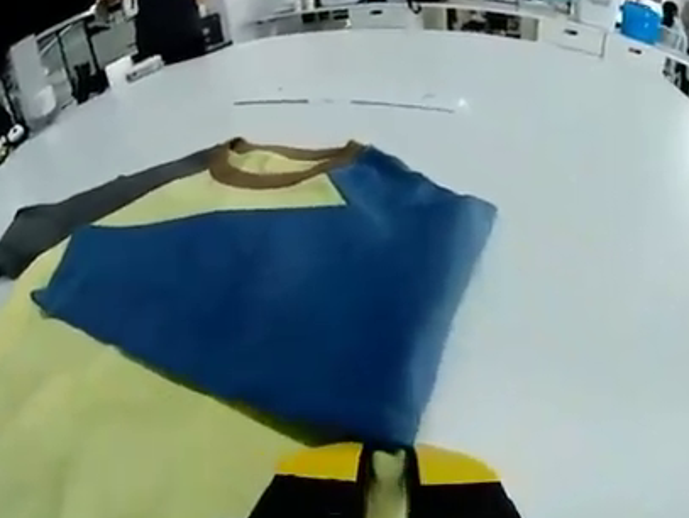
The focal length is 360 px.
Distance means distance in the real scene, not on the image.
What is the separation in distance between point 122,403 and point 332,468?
120 mm

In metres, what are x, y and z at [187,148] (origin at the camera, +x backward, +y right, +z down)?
(-0.354, -0.174, -0.121)

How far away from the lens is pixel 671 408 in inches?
3.61

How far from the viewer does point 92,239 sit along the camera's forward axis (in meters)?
0.23

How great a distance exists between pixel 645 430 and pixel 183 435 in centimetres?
18.7

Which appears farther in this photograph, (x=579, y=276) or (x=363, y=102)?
(x=363, y=102)

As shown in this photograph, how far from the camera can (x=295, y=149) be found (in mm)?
285

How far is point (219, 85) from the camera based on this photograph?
0.55 m

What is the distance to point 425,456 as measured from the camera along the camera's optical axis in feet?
0.29

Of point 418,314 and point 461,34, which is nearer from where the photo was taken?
point 418,314

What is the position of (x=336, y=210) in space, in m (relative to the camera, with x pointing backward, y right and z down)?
(-0.213, -0.005, -0.029)

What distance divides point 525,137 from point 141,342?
0.32 m

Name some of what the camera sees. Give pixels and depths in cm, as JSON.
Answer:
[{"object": "brown collar", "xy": [281, 158], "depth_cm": 27.8}, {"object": "thin white strip", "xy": [352, 102], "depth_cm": 37.2}]

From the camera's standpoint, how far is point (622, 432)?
0.305 feet

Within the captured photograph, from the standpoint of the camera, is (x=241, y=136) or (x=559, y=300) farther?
(x=241, y=136)

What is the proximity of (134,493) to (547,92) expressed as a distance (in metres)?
0.53

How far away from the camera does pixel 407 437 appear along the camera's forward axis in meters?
0.11

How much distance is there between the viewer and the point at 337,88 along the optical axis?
0.42 m
